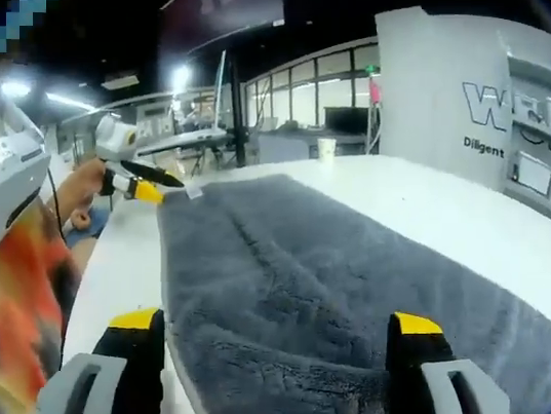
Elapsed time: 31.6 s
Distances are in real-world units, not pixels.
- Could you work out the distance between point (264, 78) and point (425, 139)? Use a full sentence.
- Taking depth into account, point (264, 78) and point (425, 139) are 495.6 centimeters apart.
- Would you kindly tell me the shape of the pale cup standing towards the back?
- Roughly cylindrical
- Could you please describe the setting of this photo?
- It appears to be an indoor workspace or lab with robotic equipment and bright ceiling lights.
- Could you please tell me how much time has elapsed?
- 31.6 seconds
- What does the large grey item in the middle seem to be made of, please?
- Soft, plush fabric
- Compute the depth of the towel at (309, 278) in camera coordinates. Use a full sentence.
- The camera depth at the towel at (309, 278) is 21.0 centimeters.
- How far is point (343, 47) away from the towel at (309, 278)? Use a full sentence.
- Between point (343, 47) and the towel at (309, 278), the distance is 434.7 centimeters.
